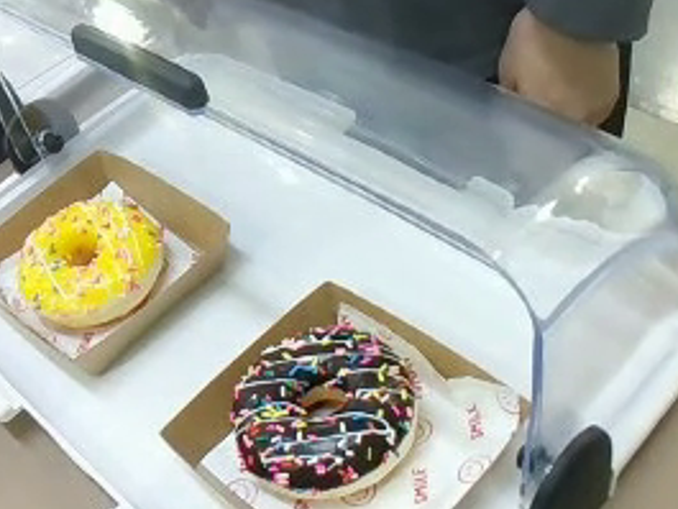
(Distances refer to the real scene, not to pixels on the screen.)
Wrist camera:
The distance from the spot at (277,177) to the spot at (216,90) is twenty-four centimetres.
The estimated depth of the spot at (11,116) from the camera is sixty-one centimetres.
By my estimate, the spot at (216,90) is thirty-seven centimetres from the camera.
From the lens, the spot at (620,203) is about thirty-five centimetres away.
